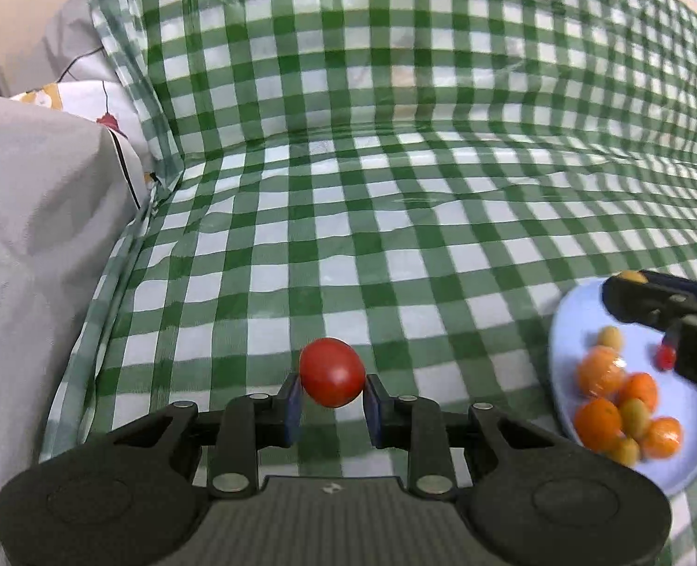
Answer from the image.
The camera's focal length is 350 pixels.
greater camera distance (the surface at (x=248, y=241), the surface at (x=231, y=430)): the surface at (x=248, y=241)
greater camera distance (the surface at (x=293, y=412), the surface at (x=125, y=144)): the surface at (x=125, y=144)
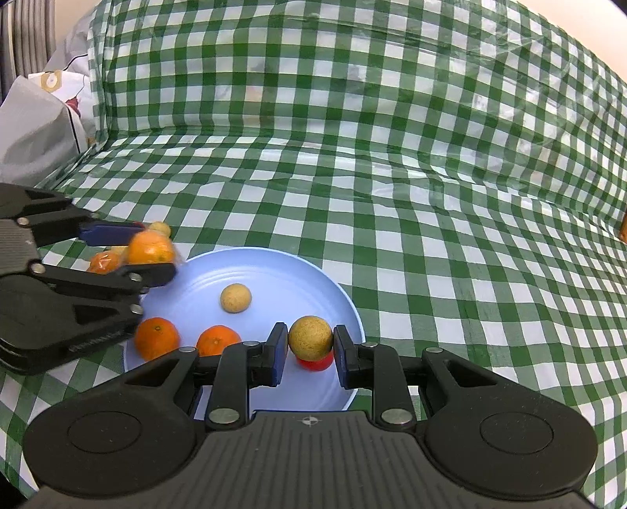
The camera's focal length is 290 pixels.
greater camera distance (the surface at (x=403, y=210), the surface at (x=185, y=327)): the surface at (x=403, y=210)
